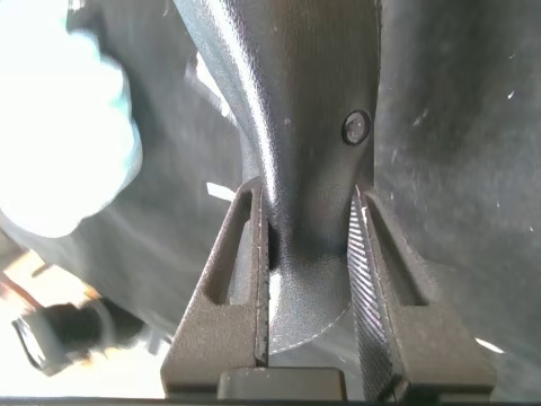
How far apart are pixel (165, 203) and pixel (522, 62) in real space, point to point?
Options: 28.2 cm | 16.9 cm
Answer:
28.2 cm
Tell me if pixel (109, 206) is nearer to the camera than 70 cm.
Options: Yes | No
Answer:
Yes
What is the distance between the camera and pixel (522, 62)?
Options: 15.5 cm | 27.9 cm
Answer:
15.5 cm
What's the distance to pixel (467, 273) from the camera position?
Options: 82.1 cm | 41.4 cm | 20.9 cm
Answer:
20.9 cm
Tell me how far into the scene pixel (165, 203) sits, measured from the camera.
Options: 33.8 cm | 115.3 cm | 62.4 cm
Answer:
33.8 cm
Pick the farther one: pixel (122, 58) or pixel (326, 272).
Options: pixel (122, 58) | pixel (326, 272)
Answer:
pixel (122, 58)
What's the spatial distance between pixel (109, 206) and pixel (122, 58)?
Options: 69.4 cm | 142.0 cm | 16.5 cm | 33.9 cm
Answer:
16.5 cm
